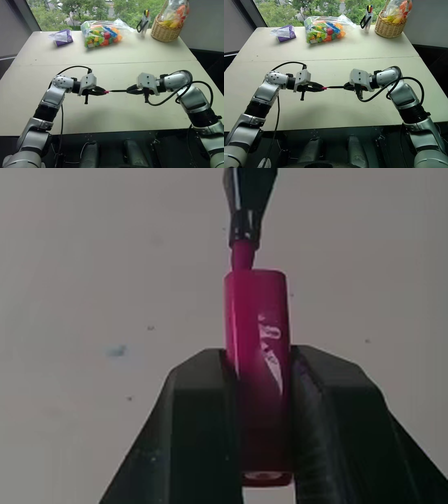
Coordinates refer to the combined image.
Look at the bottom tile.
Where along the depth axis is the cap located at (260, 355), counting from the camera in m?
0.097 m
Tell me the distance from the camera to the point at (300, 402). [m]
0.088 m
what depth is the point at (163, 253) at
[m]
0.181 m
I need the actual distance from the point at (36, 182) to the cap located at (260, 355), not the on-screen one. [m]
0.130 m
